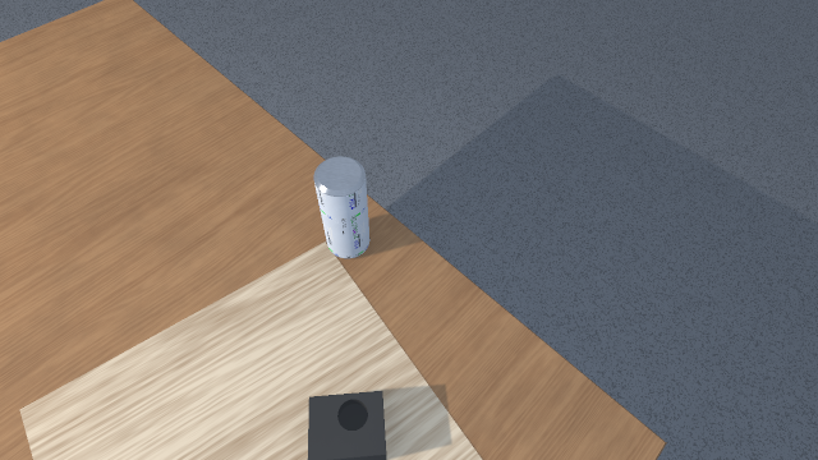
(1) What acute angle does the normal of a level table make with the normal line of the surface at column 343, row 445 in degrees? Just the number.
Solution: 0
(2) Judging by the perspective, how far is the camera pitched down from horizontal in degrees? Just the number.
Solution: 57
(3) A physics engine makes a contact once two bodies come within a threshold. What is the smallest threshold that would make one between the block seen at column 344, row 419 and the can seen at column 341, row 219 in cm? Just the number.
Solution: 16.9
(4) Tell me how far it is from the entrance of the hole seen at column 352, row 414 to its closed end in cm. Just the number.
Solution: 1.8
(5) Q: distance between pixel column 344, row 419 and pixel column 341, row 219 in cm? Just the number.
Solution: 20.3
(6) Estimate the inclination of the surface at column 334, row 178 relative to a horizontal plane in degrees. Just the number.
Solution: 0
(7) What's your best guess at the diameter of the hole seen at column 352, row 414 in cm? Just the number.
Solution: 2.9
